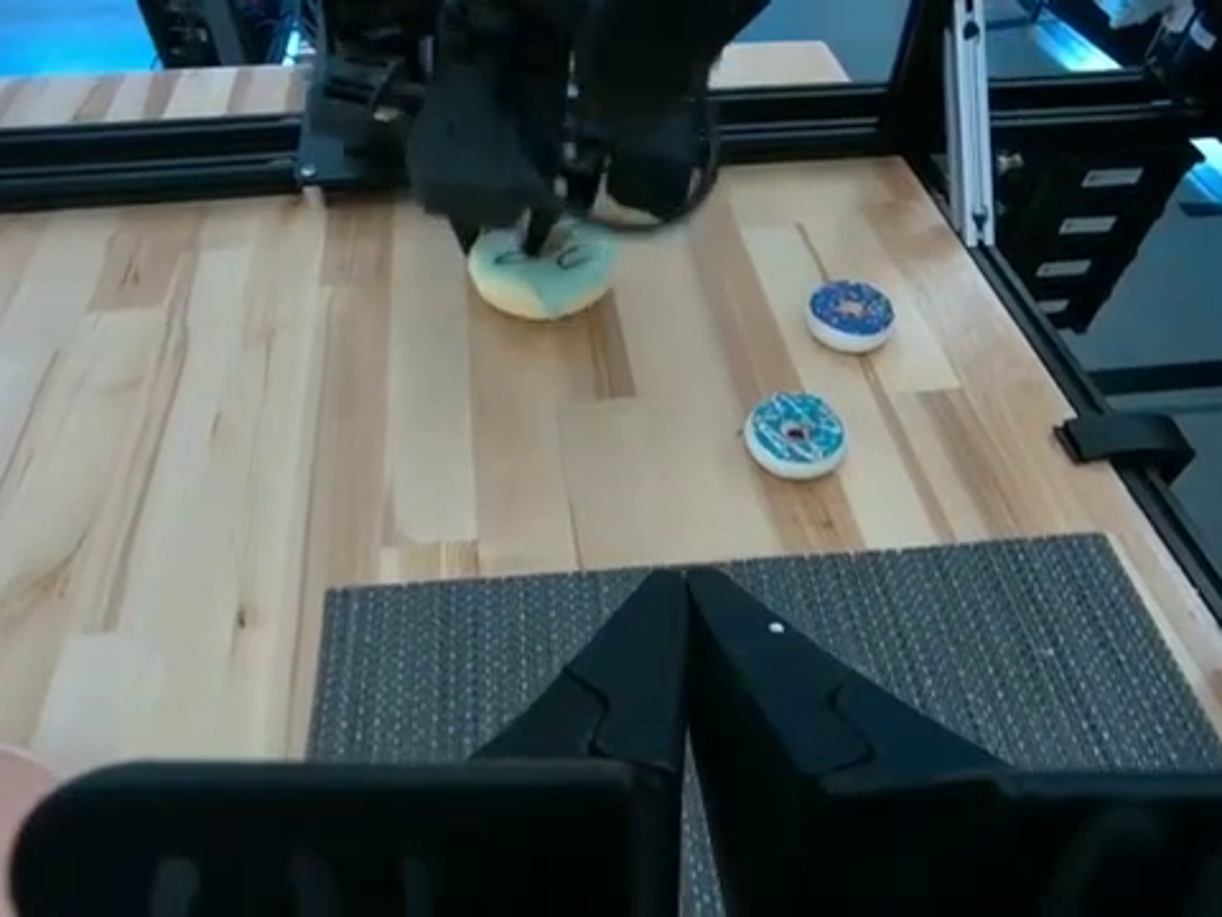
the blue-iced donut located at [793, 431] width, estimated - 5 centimetres
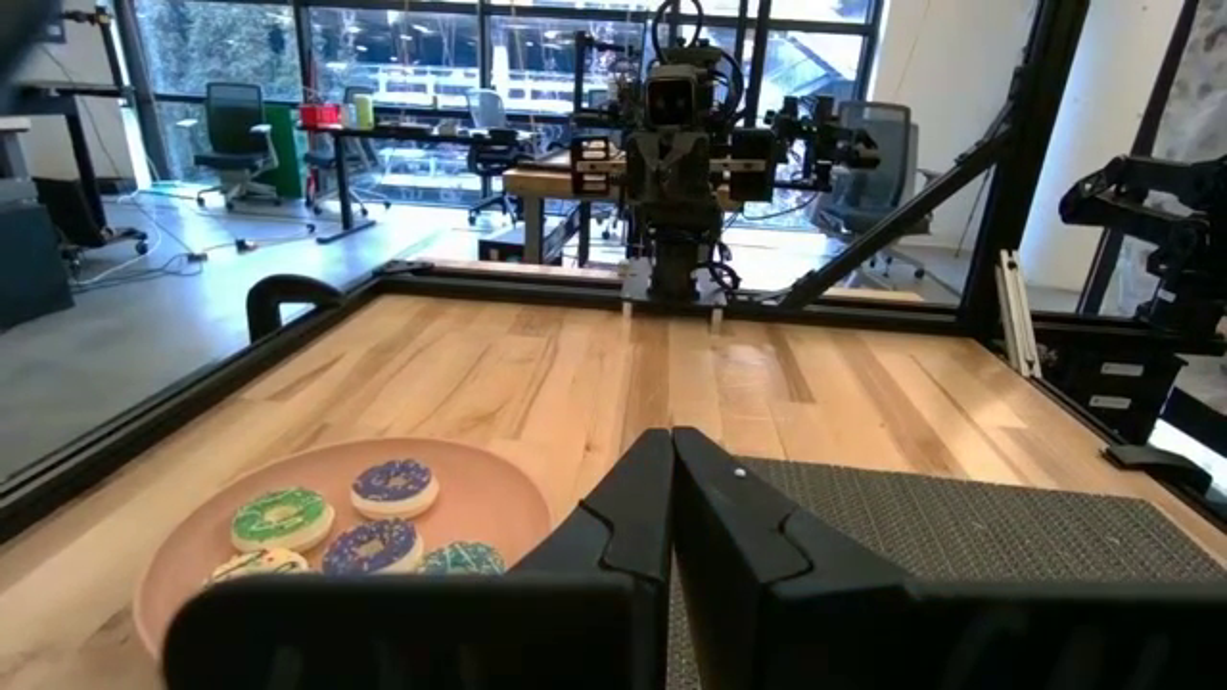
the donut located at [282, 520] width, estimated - 5 centimetres
